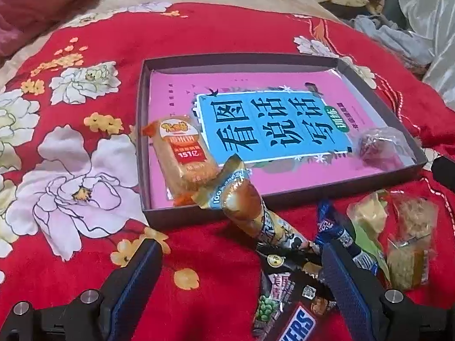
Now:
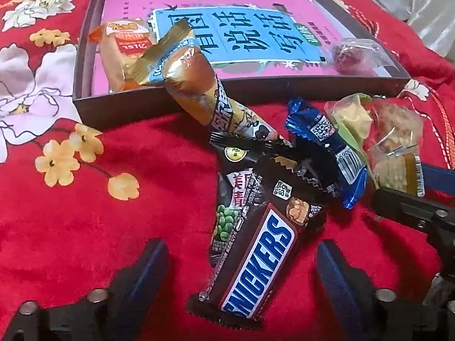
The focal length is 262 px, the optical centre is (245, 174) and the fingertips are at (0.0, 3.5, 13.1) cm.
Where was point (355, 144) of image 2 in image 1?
[370, 245]
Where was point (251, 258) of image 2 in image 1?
[284, 337]
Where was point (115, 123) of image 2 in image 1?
[176, 225]
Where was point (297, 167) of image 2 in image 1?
[321, 271]
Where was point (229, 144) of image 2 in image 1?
[271, 252]
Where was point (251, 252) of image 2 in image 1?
[284, 334]
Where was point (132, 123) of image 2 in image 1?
[191, 226]
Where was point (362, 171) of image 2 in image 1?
[373, 267]
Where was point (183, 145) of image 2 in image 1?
[232, 248]
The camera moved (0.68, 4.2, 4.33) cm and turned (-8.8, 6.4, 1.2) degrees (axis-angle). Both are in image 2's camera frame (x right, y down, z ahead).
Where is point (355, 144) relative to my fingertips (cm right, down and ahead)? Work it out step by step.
In image 1: (370, 245)
Lens distortion: too large to triangulate
Depth ≈ 14.7 cm
Right of the camera ≈ 6.6 cm
Down from the camera ≈ -1.8 cm
From the fingertips = (right, down, depth) - fingertips = (6.6, -1.8, 14.7) - (0.0, 3.5, 13.1) = (6.6, -5.3, 1.6) cm
If I closed now, would that point be between the fingertips? no
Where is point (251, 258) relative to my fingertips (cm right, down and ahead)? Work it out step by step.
In image 1: (284, 337)
Lens distortion: too large to triangulate
Depth ≈ 11.3 cm
Right of the camera ≈ 0.3 cm
Down from the camera ≈ 3.8 cm
From the fingertips = (right, down, depth) - fingertips = (0.3, 3.8, 11.3) - (0.0, 3.5, 13.1) = (0.3, 0.3, -1.8) cm
If I closed now, would that point be between the fingertips? yes
